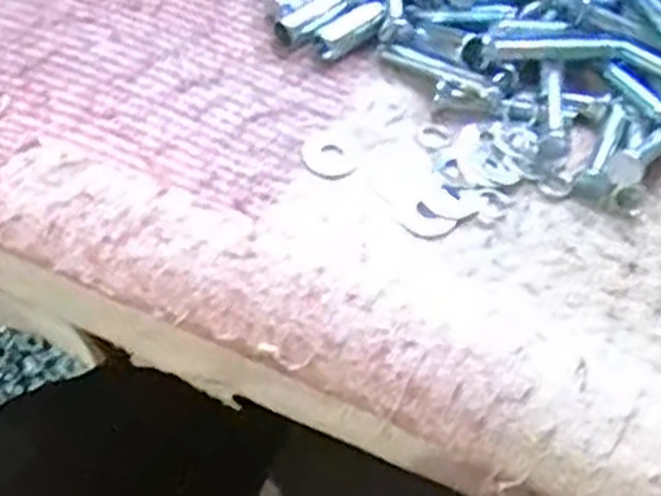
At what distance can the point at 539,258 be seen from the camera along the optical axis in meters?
0.308

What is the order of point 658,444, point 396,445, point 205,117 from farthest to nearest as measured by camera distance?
point 205,117 > point 396,445 > point 658,444

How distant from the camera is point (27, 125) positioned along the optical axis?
316mm

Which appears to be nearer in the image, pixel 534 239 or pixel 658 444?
pixel 658 444

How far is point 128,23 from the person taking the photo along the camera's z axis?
0.352 meters

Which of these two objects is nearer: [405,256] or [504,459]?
[504,459]

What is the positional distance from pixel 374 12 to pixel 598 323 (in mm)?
160

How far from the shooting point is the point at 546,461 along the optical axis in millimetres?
266

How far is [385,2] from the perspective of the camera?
358mm

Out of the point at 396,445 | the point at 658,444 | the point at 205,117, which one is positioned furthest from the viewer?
the point at 205,117

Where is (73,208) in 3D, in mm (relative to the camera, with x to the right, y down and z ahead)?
(-90, -14, 298)

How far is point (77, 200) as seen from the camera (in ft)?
0.980

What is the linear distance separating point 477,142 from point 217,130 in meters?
0.102

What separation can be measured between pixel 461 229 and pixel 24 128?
16.6 cm

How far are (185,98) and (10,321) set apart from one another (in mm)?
393

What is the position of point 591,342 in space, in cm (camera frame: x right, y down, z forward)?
(8.9, 3.2, 28.6)

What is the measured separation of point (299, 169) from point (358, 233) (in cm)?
3.8

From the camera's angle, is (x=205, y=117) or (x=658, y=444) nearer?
(x=658, y=444)

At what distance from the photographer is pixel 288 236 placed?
295mm

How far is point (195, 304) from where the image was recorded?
28.6 cm

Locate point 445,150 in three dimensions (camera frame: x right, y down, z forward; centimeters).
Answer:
(4.5, -3.8, 33.0)

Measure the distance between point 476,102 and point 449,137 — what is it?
0.020m

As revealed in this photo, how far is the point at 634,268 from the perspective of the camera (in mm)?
308
